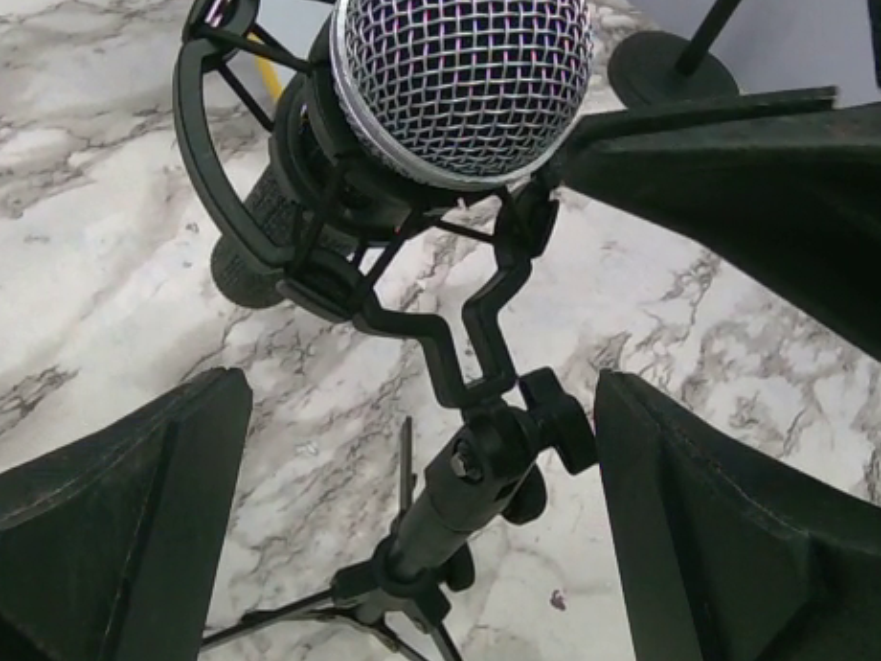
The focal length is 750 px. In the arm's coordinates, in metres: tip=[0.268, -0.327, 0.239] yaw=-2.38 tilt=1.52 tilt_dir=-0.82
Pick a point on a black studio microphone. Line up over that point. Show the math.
Black studio microphone: at (456, 46)
Going straight down, the gripper lands at: (299, 638)
Gap right in the picture ≈ -0.007 m (measured in the arm's xy plane; from this camera angle, the point appears right of the landing spot)
Gap up in the picture ≈ 0.039 m
Picture right, in the arm's axes = (cos(yaw), sin(yaw)) = (cos(-2.38), sin(-2.38)) = (-0.724, -0.690)
Picture up, in the arm's axes = (-sin(yaw), cos(yaw)) = (0.690, -0.724)
Move = gap right × picture right + gap up × picture up = -0.007 × (-0.724, -0.690) + 0.039 × (0.690, -0.724) = (0.032, -0.023) m
Goal = tip + move = (0.268, -0.327) + (0.032, -0.023) = (0.300, -0.350) m
Length of the move = √(0.032² + (-0.023)²) = 0.039 m
Lined up to begin with (within 0.02 m)? 0.039 ≥ 0.02, so no
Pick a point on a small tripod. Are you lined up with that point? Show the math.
Small tripod: at (487, 476)
Going straight down, the gripper lands at: (299, 638)
Gap right in the picture ≈ 0.025 m
Gap up in the picture ≈ -0.002 m
Picture right, in the arm's axes = (cos(yaw), sin(yaw)) = (cos(-2.38), sin(-2.38)) = (-0.724, -0.690)
Picture up, in the arm's axes = (-sin(yaw), cos(yaw)) = (0.690, -0.724)
Move = gap right × picture right + gap up × picture up = 0.025 × (-0.724, -0.690) + (-0.002) × (0.690, -0.724) = (-0.019, -0.016) m
Goal = tip + move = (0.268, -0.327) + (-0.019, -0.016) = (0.249, -0.343) m
Length of the move = √((-0.019)² + (-0.016)²) = 0.025 m
Lined up (within 0.02 m)? 0.025 ≥ 0.02, so no
